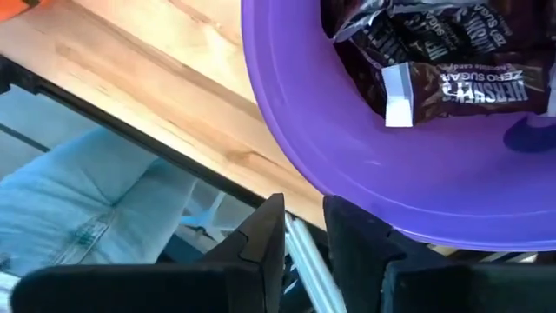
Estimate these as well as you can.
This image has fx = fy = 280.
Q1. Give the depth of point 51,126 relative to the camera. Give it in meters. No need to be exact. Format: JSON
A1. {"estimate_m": 1.65}

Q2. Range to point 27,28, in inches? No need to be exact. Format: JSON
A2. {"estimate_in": 10}

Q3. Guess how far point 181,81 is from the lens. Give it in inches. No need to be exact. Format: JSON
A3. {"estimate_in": 9}

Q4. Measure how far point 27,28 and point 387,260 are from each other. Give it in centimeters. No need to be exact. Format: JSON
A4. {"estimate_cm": 34}

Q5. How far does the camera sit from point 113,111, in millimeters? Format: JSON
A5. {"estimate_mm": 278}

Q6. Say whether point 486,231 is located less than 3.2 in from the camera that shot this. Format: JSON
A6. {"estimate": false}

